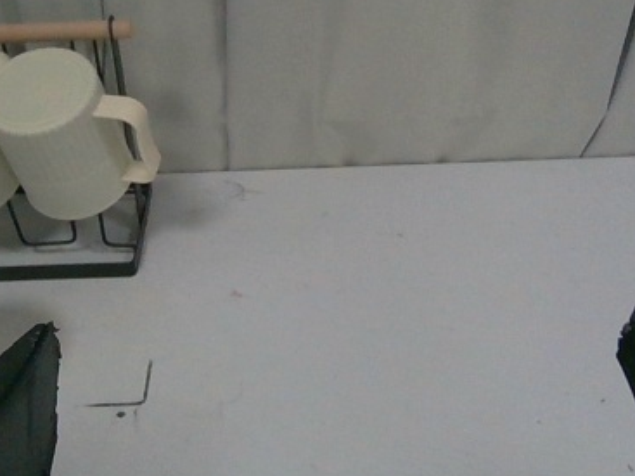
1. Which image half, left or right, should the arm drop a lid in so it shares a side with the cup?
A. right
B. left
B
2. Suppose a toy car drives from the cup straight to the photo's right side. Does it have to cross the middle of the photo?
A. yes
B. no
A
